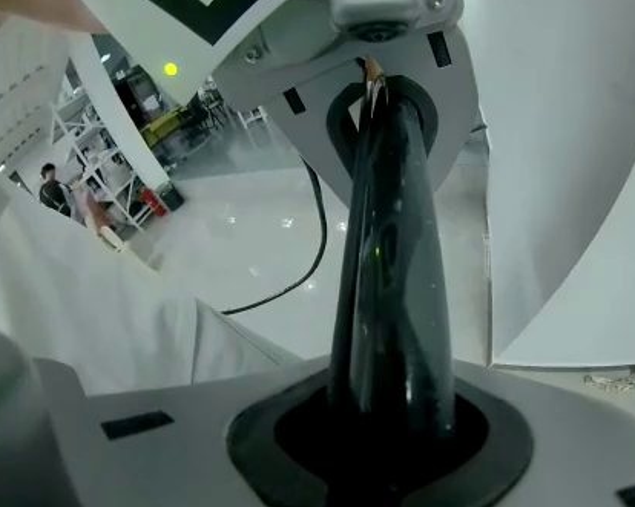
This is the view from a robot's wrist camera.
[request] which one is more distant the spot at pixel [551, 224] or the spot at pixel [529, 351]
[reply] The spot at pixel [529, 351].
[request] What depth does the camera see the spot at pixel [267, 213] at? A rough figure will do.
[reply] 1.99 meters.
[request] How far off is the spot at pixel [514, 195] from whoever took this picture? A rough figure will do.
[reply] 0.60 meters.
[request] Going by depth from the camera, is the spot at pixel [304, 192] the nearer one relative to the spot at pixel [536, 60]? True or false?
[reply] False.
